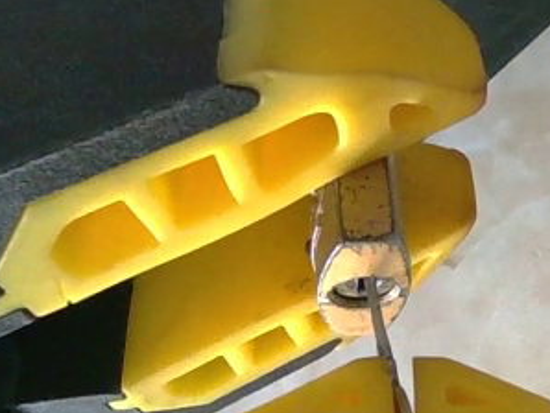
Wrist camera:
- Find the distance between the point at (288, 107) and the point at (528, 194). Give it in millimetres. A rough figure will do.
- 91 mm
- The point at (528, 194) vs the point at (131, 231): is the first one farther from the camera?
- yes
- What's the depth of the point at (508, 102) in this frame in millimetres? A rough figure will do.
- 167 mm
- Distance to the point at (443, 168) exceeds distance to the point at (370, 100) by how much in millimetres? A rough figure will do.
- 38 mm
